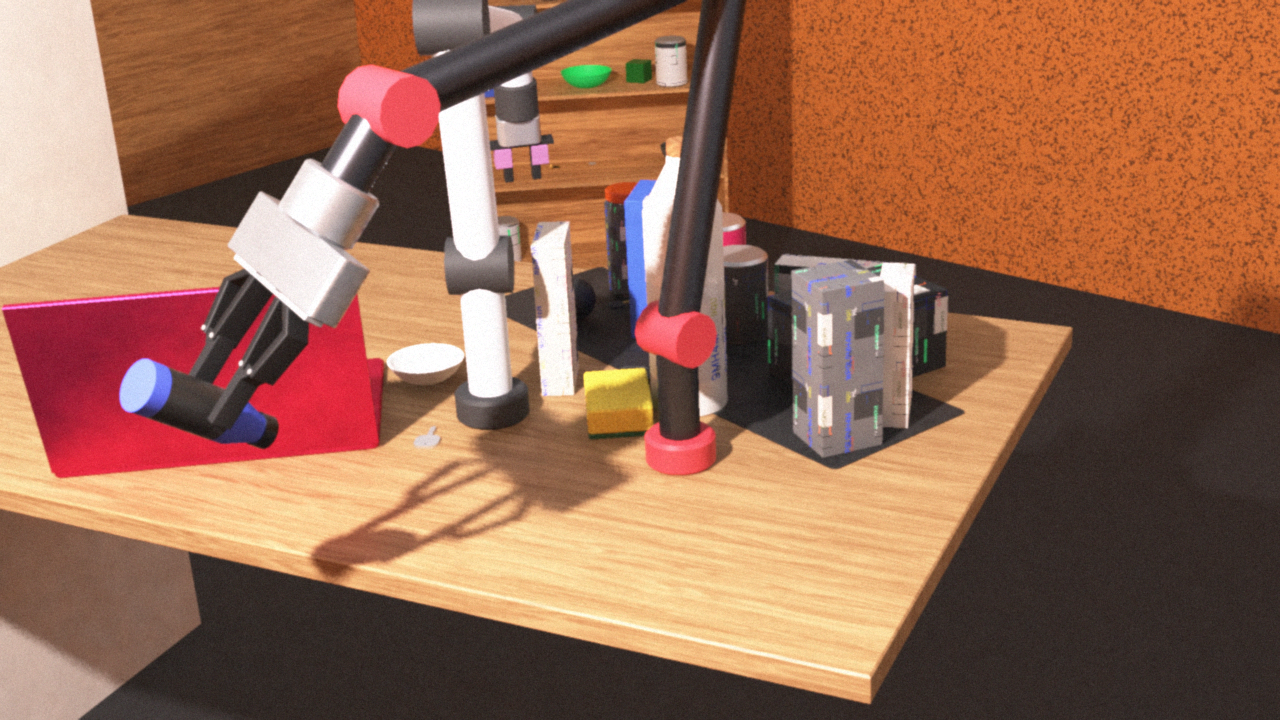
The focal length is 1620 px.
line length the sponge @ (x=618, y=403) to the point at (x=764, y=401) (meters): 0.18
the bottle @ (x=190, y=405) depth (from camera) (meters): 1.30
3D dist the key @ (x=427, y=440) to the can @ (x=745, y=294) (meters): 0.45
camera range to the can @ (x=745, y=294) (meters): 1.99
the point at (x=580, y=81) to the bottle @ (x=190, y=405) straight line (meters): 2.65
